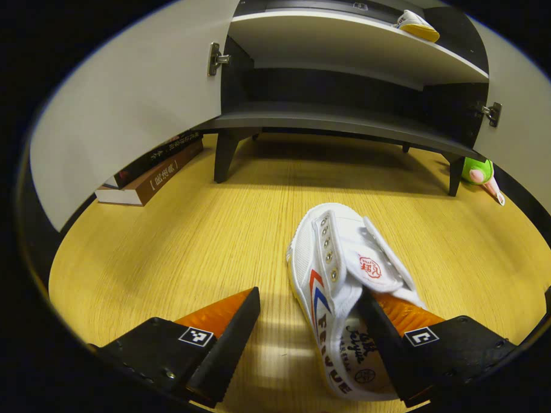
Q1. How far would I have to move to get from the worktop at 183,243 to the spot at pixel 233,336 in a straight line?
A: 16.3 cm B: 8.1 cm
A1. A

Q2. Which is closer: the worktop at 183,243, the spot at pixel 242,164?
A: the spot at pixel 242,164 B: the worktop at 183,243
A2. B

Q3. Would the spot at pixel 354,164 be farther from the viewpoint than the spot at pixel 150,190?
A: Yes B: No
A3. A

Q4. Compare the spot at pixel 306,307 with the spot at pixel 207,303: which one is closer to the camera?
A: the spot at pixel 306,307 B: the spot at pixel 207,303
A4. A

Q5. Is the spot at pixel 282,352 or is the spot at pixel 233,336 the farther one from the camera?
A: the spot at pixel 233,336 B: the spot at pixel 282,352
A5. B

